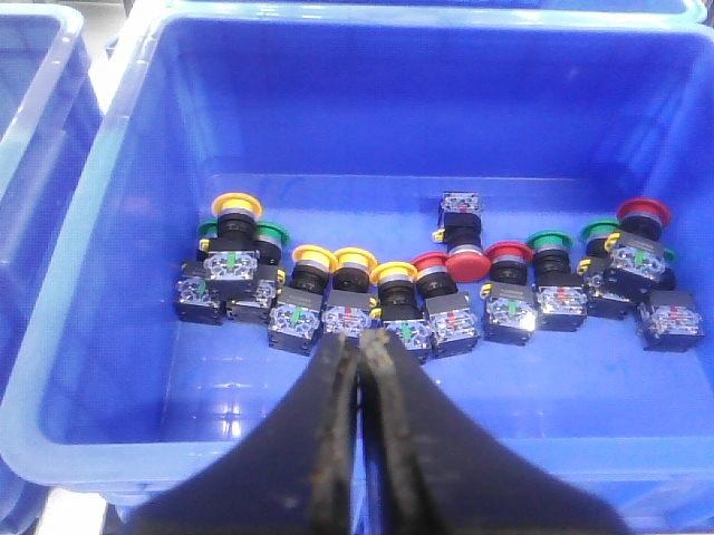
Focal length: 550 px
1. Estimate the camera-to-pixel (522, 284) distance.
Depth: 42.9 centimeters.
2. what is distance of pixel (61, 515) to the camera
32.7 centimeters, roughly.
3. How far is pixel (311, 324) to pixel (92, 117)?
Close to 22.0 centimeters.
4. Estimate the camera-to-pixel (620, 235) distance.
Around 41.8 centimeters.
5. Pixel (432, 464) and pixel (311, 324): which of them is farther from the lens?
Pixel (311, 324) is farther.
